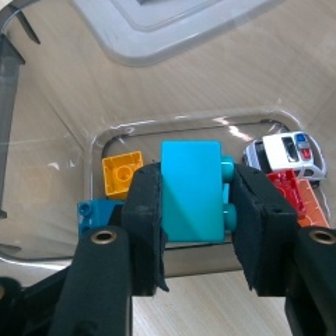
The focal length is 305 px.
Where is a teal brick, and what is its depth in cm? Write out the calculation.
Location: (192, 189)
Edge pixels: (197, 140), (199, 242)
Apparent size = sqrt((199 - 197)^2 + (242 - 140)^2) = 102 px
Actual size ≈ 3.5 cm
Depth = focal length * actual size / apparent size = 305 * 3.5 / 102 = 10.5 cm
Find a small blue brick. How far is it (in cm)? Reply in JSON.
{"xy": [93, 210], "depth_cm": 21.6}
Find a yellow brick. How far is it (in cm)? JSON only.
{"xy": [122, 171], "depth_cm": 24.7}
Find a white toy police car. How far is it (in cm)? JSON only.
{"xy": [293, 156], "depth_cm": 22.2}
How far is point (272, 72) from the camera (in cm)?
26.2
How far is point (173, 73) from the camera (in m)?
0.31
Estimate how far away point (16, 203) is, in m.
0.16
